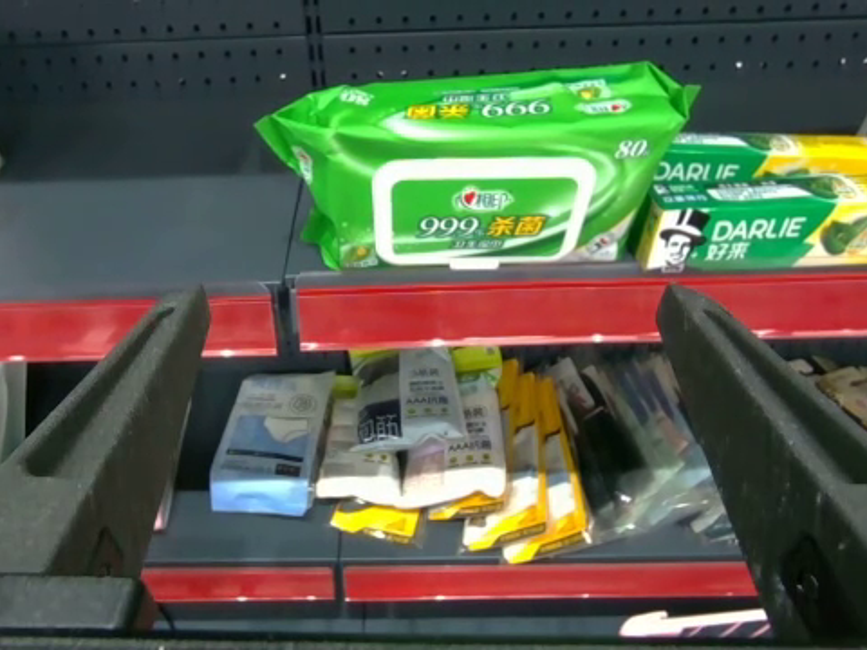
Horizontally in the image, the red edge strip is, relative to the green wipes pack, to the right.
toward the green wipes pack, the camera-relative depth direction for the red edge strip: closer
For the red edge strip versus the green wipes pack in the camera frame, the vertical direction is down.
